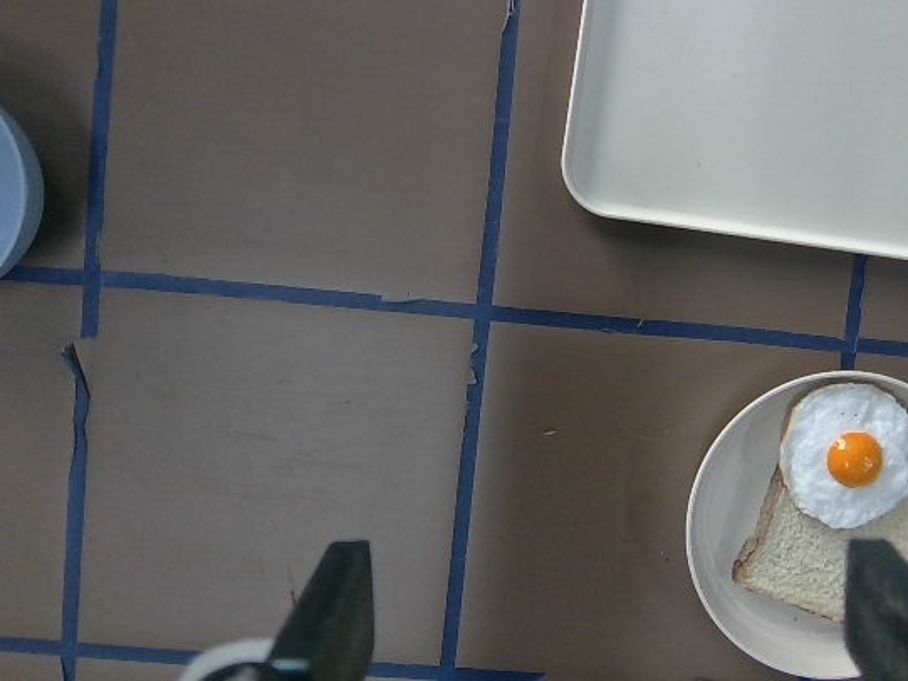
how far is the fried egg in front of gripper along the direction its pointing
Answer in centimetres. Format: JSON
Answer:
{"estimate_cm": 31.4}
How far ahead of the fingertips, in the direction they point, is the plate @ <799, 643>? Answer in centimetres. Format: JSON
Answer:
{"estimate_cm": 32.8}
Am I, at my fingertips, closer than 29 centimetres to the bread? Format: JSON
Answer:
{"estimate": false}
